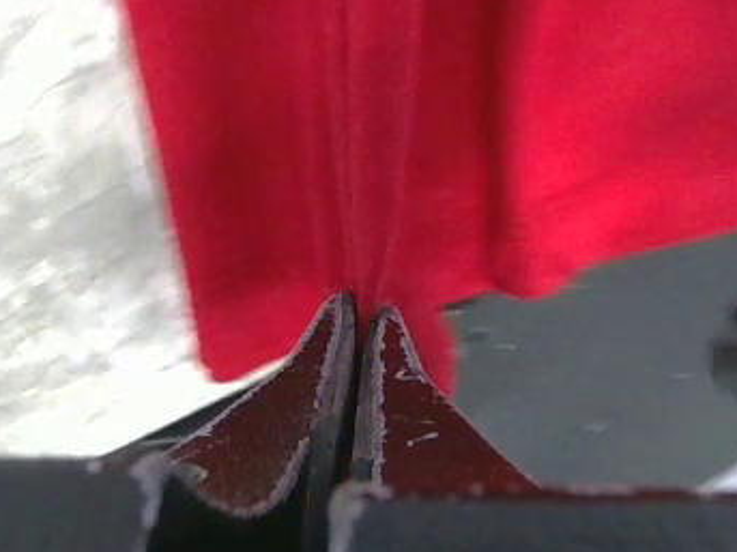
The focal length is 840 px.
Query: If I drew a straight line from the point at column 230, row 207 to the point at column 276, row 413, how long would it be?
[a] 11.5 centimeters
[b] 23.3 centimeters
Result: [a] 11.5 centimeters
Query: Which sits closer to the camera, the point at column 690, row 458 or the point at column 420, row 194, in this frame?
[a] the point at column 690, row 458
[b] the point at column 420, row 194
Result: [b] the point at column 420, row 194
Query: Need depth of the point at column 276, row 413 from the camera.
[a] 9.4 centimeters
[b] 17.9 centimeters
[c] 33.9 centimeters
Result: [a] 9.4 centimeters
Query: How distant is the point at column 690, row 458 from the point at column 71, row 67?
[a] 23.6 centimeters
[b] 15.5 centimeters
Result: [a] 23.6 centimeters
